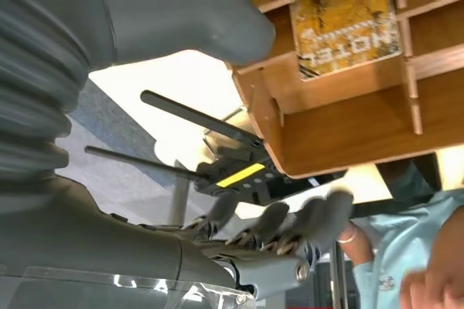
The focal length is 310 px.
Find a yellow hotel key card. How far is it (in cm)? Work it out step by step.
Position in the image: (340, 32)
Edges: (295, 41), (397, 25)
Size in the image = √((397 - 295)² + (41 - 25)²) = 103 px
Actual size ≈ 5.4 cm
Depth = focal length × actual size / size in the image = 310 × 5.4 / 103 = 16.3 cm
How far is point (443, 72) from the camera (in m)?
0.221
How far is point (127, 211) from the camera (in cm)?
227.1
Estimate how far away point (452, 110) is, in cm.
20.4
